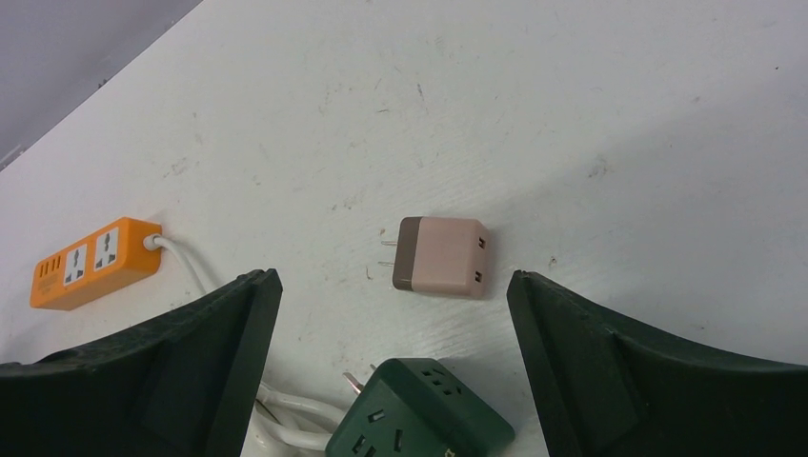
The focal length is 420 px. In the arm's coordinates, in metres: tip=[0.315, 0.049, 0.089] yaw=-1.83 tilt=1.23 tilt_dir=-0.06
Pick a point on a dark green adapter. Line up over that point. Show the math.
Dark green adapter: at (416, 416)
Going straight down, the gripper lands at: (472, 304)
Offset right in the picture ≈ -0.008 m
Offset up in the picture ≈ -0.050 m
Picture right, in the arm's axes = (cos(yaw), sin(yaw)) = (cos(-1.83), sin(-1.83)) = (-0.256, -0.967)
Picture up, in the arm's axes = (-sin(yaw), cos(yaw)) = (0.967, -0.256)
Move = offset right · picture right + offset up · picture up = -0.008 · (-0.256, -0.967) + (-0.050) · (0.967, -0.256) = (-0.046, 0.021) m
Target = tip + move = (0.315, 0.049) + (-0.046, 0.021) = (0.269, 0.070) m
Distance to move = √((-0.046)² + 0.021²) = 0.051 m
Lined up before the move (within 0.02 m)? 0.051 ≥ 0.02, so no
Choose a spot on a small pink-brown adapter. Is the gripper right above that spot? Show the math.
Small pink-brown adapter: at (441, 247)
Going straight down, the gripper lands at: (472, 304)
Offset right in the picture ≈ -0.008 m
Offset up in the picture ≈ 0.028 m
Picture right, in the arm's axes = (cos(yaw), sin(yaw)) = (cos(-1.83), sin(-1.83)) = (-0.256, -0.967)
Picture up, in the arm's axes = (-sin(yaw), cos(yaw)) = (0.967, -0.256)
Move = offset right · picture right + offset up · picture up = -0.008 · (-0.256, -0.967) + 0.028 · (0.967, -0.256) = (0.029, 0.001) m
Target = tip + move = (0.315, 0.049) + (0.029, 0.001) = (0.344, 0.050) m
Distance to move = √(0.029² + 0.001²) = 0.029 m
Lined up (within 0.02 m)? 0.029 ≥ 0.02, so no
